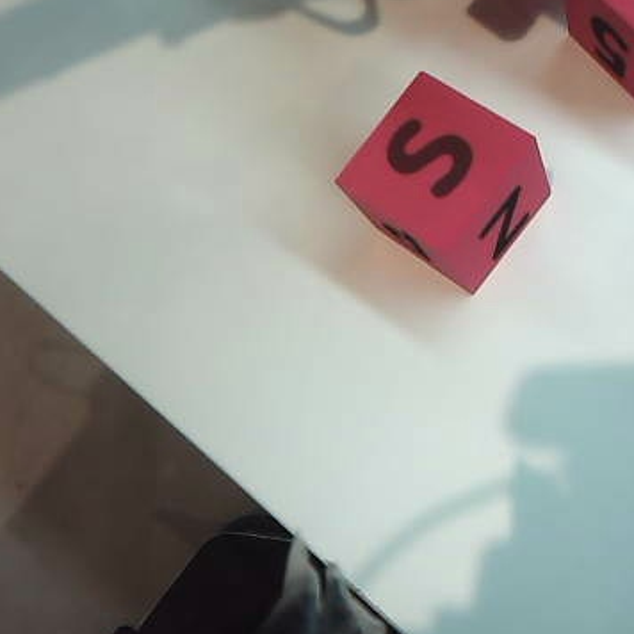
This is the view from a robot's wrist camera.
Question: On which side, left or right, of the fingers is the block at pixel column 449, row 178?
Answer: Right for the block at pixel column 449, row 178.

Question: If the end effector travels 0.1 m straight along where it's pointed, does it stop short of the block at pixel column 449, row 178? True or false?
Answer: true

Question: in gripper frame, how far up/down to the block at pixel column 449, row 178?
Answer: Shift 0.030 m down.

